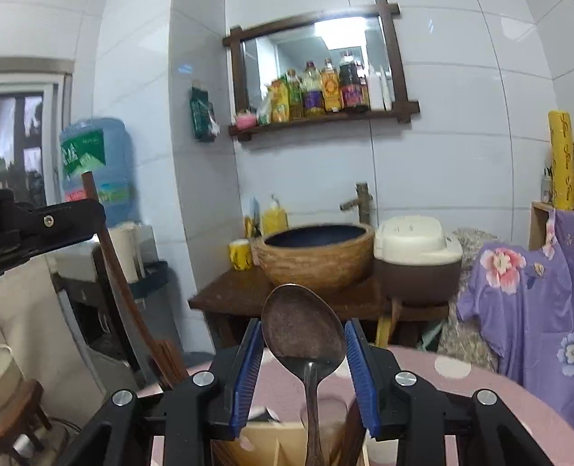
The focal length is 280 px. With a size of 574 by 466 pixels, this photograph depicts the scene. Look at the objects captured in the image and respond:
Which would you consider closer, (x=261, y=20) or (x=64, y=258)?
(x=64, y=258)

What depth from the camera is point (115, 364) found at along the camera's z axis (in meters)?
0.789

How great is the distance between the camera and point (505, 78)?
0.739 meters

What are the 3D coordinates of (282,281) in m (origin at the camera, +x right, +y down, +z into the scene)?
(-0.014, 0.139, 0.797)

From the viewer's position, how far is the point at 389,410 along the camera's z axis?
6.3cm

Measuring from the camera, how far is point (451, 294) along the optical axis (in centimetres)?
60.3

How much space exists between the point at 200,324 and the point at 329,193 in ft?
2.353

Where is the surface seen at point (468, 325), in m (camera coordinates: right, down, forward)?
(0.459, 0.229, 0.570)

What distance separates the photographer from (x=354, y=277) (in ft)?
2.573

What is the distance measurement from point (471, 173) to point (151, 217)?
1.221 m

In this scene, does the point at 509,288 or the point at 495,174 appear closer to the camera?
the point at 509,288

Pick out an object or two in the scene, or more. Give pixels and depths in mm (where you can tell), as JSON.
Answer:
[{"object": "pink dotted worktop", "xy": [526, 420]}, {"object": "dull metal spoon", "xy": [306, 362], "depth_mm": 107}]

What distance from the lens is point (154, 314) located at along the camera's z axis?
0.915 metres

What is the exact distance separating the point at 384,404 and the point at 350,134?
42.56 inches

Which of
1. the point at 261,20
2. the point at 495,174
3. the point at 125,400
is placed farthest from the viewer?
the point at 261,20

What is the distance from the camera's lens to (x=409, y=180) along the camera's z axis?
994mm

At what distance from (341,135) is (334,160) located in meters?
0.110

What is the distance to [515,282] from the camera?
50.3cm
